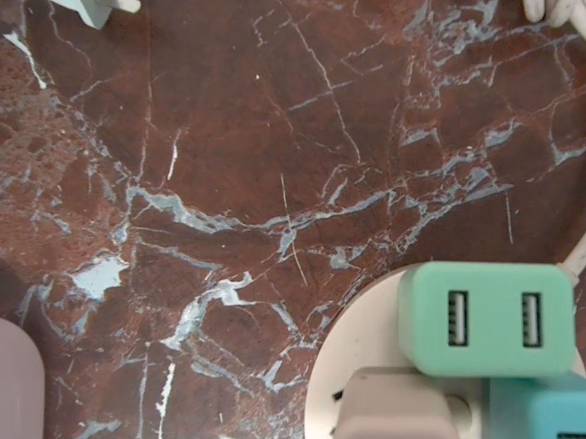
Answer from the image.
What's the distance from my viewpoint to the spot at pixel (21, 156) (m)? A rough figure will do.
0.20 meters.
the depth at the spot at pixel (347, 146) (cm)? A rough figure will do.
18 centimeters.
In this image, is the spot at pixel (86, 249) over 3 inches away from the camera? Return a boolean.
True
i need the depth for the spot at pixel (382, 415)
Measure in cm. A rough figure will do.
8 centimeters.
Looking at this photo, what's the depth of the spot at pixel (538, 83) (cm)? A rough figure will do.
16 centimeters.
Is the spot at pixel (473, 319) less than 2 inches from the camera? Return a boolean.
False
